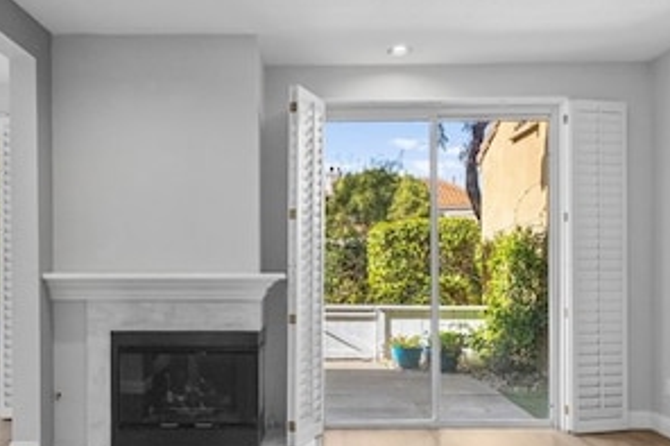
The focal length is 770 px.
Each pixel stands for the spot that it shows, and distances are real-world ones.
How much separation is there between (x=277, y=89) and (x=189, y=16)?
122 cm

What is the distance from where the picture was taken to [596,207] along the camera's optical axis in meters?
5.48

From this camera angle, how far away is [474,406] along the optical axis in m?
6.06

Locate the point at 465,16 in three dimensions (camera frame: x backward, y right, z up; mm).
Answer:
(-4523, 734, 1169)

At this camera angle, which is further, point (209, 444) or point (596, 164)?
point (596, 164)

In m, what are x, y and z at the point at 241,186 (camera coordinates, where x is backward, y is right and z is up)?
(-4.76, -0.59, 0.22)

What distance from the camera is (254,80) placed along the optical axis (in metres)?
4.79

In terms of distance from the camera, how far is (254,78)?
480 cm

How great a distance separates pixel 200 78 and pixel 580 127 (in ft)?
8.73

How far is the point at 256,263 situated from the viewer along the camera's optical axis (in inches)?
187

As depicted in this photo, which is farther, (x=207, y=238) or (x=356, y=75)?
(x=356, y=75)

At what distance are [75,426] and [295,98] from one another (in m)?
2.48

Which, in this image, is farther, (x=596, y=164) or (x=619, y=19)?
(x=596, y=164)

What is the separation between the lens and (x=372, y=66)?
18.3 feet

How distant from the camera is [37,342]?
442cm

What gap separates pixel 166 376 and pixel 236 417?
51cm

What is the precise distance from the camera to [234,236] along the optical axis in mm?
4743

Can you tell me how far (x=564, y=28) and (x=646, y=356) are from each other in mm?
2368

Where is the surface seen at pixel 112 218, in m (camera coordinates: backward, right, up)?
(-4.72, -1.39, 0.02)

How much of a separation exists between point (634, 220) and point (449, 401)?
197 centimetres

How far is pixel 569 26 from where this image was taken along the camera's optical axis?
4752mm
